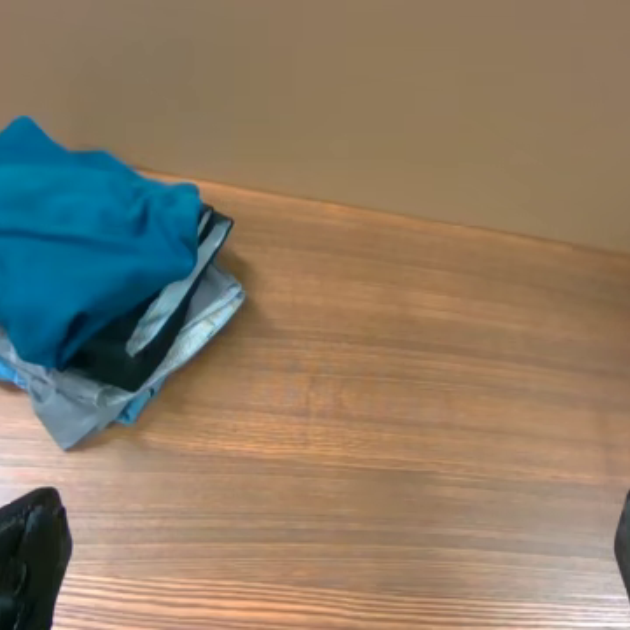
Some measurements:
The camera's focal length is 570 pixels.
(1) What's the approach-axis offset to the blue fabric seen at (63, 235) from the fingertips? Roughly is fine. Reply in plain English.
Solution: Measured along the approach axis, the fingertips are short of the blue fabric seen at (63, 235) by 36 centimetres.
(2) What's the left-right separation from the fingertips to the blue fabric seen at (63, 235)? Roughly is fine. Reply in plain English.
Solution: The off-center distance of the blue fabric seen at (63, 235) from the gripper centerline is 23 centimetres to the left.
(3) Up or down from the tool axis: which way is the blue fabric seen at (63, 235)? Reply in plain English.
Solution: To aim directly at the blue fabric seen at (63, 235), the end effector must shift, in its own frame, down.
